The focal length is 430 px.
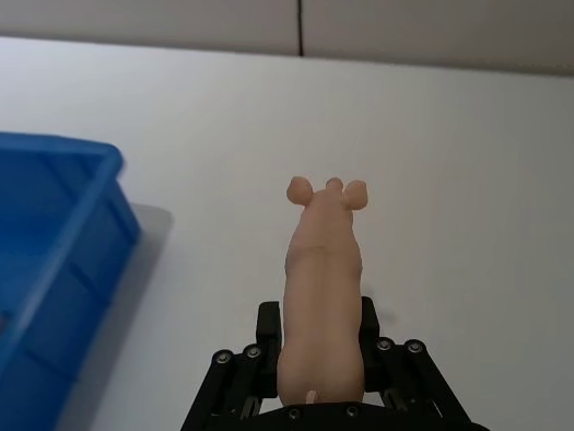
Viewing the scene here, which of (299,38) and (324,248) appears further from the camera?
(299,38)

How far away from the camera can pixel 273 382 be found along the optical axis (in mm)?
145

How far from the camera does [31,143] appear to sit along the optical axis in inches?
10.56

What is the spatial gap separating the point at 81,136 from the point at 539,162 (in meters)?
0.39

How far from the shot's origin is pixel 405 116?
0.38 metres

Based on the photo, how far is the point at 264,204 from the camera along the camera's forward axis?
322 millimetres

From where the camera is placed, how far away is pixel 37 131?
0.39m

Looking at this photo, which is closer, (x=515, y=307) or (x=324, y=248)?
(x=324, y=248)

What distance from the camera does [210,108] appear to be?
1.300ft

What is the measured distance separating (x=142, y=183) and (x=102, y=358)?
140 millimetres

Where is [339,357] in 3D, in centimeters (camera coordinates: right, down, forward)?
(1.7, 4.7, 14.2)

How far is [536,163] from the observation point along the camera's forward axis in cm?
33.2

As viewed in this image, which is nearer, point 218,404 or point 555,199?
point 218,404

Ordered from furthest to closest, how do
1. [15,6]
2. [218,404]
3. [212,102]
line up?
[15,6] → [212,102] → [218,404]

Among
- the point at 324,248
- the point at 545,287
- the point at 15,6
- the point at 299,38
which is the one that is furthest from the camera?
the point at 15,6

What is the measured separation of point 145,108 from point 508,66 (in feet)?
1.16

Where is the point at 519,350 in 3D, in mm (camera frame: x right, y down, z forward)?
(134, 78, 243)

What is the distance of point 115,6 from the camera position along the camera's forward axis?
1.444 ft

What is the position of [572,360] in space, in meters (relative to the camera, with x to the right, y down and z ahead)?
(0.161, 0.082, 0.237)

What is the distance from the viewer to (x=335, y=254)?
0.526ft

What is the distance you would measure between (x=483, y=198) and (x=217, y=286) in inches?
7.97

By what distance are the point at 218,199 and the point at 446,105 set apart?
22.2cm

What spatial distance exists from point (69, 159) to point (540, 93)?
0.40m
